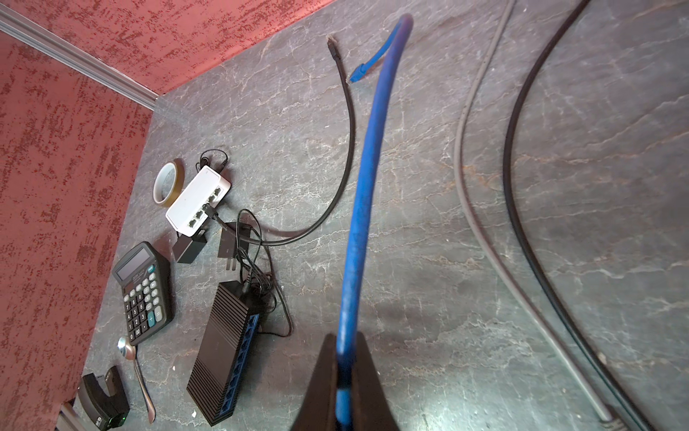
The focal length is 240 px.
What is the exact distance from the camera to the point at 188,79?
2.107ft

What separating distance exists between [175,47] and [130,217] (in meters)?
0.389

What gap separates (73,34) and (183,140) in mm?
322

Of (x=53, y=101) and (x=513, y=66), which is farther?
(x=53, y=101)

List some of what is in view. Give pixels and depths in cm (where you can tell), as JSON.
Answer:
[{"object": "tan tape roll", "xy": [168, 181], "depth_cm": 52.3}, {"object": "small white switch box", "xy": [197, 201], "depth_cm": 38.9}, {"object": "black ribbed rectangular switch", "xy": [224, 354], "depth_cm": 29.4}, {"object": "round blue cable", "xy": [358, 223]}, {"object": "black calculator", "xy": [144, 290], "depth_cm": 43.3}]

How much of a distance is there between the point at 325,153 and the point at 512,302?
0.252 metres

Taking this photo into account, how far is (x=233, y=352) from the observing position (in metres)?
0.287

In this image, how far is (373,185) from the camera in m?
0.080

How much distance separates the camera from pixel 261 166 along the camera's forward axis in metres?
0.389

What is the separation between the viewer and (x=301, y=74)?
1.284 feet

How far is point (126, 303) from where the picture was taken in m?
0.455

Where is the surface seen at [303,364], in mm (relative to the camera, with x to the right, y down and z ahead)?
(-42, 165, 275)

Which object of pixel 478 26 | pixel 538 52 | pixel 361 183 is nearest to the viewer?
pixel 361 183

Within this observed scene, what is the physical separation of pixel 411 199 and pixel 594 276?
5.83 inches

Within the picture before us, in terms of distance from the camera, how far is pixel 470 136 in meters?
0.242

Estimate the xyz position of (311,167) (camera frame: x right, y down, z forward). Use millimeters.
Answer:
(-40, -53, 336)

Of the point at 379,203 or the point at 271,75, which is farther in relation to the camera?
the point at 271,75

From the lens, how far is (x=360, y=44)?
0.343 meters
